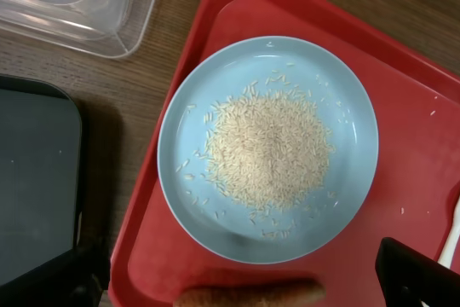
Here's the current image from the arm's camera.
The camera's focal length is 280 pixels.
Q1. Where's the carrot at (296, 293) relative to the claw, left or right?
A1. With respect to the fingers, the carrot at (296, 293) is located on the right.

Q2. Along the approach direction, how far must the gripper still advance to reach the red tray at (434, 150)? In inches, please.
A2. In the pointing direction, the distance still to close between the jaws and the red tray at (434, 150) is 7.1 inches.

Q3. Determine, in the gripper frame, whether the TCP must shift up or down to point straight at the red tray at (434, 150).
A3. In the gripper's frame, the vertical direction toward the red tray at (434, 150) is down.

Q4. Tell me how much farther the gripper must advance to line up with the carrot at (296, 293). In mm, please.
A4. Moving straight along its axis, the tool tip reaches the level of the carrot at (296, 293) after 103 millimetres.

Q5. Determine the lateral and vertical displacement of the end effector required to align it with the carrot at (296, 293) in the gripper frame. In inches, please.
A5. The alignment correction needed for the carrot at (296, 293) in the gripper frame is 1.9 inches right and 6.2 inches down.

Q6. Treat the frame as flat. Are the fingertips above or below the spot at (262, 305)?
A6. In the frame, the fingertips are above the spot at (262, 305).

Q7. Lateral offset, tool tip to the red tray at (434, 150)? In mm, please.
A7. To be in line with the red tray at (434, 150), the fingertips should slide 194 millimetres right.

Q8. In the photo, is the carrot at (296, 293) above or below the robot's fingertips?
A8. The carrot at (296, 293) appears below the robot's fingertips in the photo.

